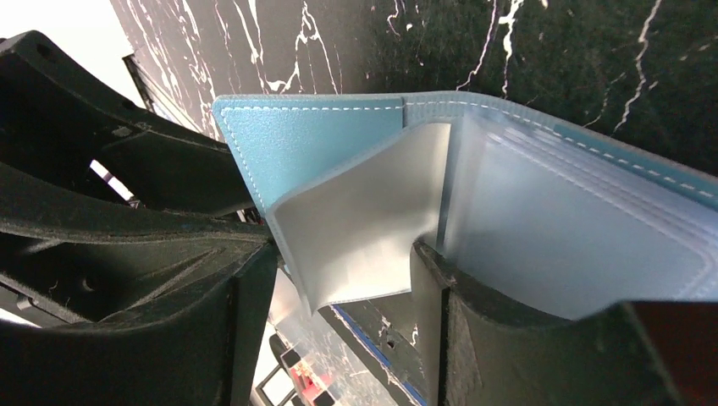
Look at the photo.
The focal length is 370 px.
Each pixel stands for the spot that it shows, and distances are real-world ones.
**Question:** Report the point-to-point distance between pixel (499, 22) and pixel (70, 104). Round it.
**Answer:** 0.16 metres

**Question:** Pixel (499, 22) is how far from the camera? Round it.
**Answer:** 0.09 metres

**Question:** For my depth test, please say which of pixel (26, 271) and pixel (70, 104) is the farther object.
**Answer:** pixel (70, 104)

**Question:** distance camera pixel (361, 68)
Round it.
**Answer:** 0.14 metres

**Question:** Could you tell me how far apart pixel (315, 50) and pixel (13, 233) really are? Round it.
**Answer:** 0.12 metres

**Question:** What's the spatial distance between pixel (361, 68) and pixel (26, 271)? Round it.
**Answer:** 0.13 metres

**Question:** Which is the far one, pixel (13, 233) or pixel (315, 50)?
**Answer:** pixel (315, 50)

